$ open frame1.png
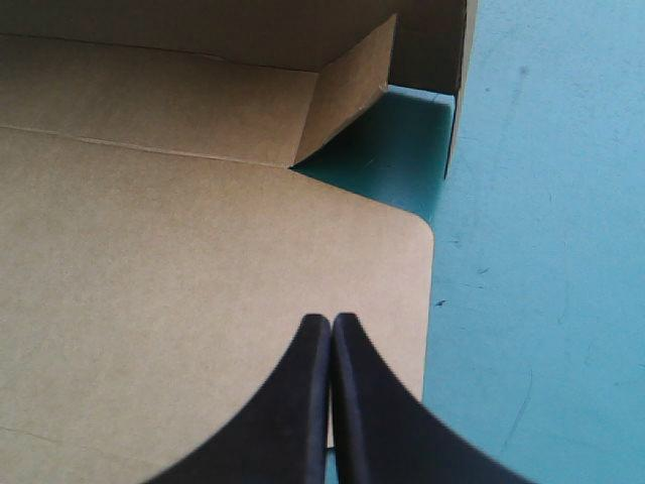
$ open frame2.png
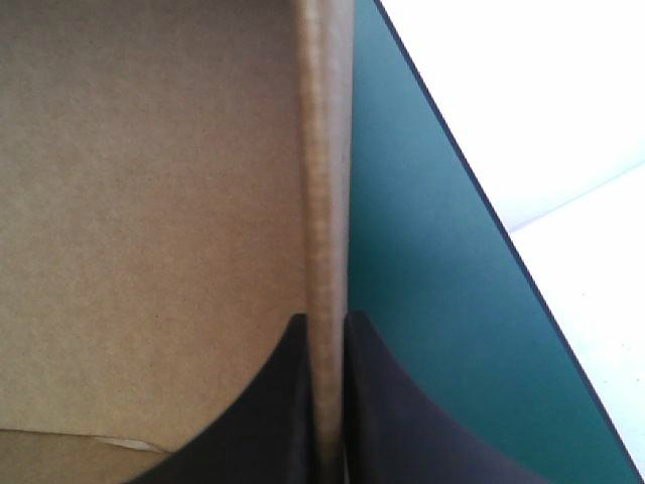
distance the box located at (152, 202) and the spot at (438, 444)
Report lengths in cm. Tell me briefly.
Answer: About 14.1 centimetres, straight-line.
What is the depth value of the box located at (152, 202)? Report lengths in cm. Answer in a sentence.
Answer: That's 18.0 centimetres.
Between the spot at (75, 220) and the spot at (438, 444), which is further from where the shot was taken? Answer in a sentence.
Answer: That would be the spot at (75, 220).
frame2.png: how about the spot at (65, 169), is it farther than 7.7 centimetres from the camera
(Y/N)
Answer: Y
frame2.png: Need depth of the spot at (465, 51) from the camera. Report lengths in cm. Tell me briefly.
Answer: 27.5 centimetres.
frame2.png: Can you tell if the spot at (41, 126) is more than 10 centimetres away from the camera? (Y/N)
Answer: Y
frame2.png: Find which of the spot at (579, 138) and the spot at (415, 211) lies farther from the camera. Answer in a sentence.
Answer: The spot at (579, 138) is deeper.
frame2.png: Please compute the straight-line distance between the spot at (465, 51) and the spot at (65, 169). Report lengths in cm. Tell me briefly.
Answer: Estimated: 20.9 centimetres.
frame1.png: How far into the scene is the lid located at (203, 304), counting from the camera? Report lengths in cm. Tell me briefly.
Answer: Looks like 27.0 centimetres.
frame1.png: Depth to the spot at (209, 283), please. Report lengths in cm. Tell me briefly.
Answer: Roughly 27.7 centimetres.
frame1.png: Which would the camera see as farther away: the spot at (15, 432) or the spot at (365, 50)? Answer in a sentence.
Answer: The spot at (365, 50) is deeper.
